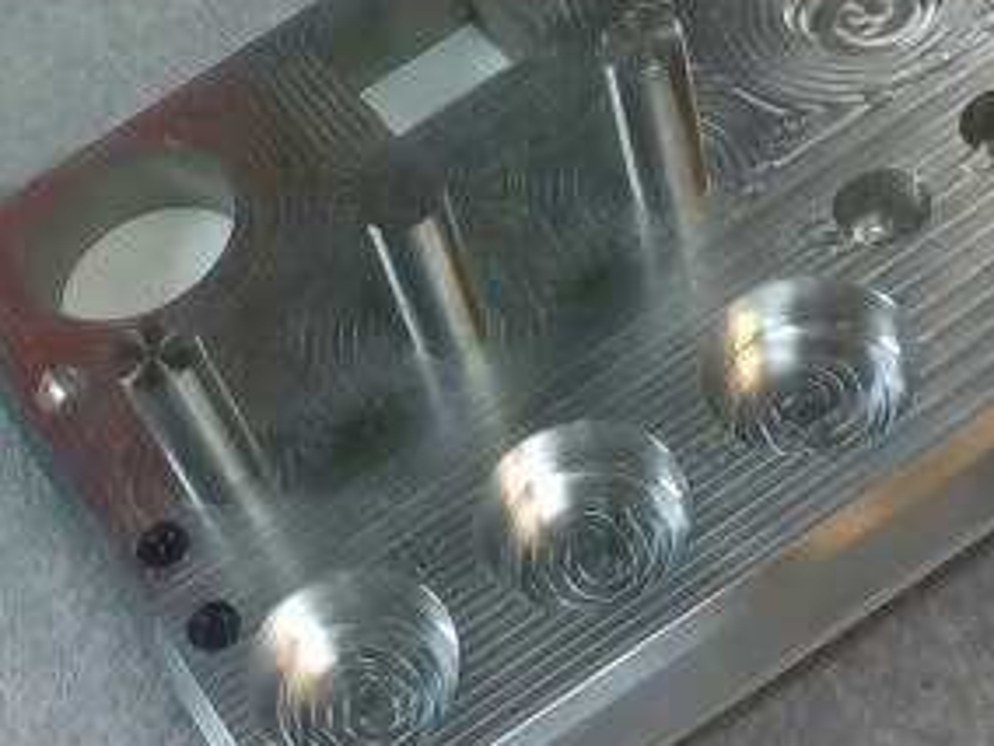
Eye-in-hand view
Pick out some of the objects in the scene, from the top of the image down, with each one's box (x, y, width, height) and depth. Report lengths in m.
metal peg: [598, 14, 112, 203], 0.400 m
metal peg: [368, 172, 118, 182], 0.393 m
metal peg: [122, 326, 144, 178], 0.392 m

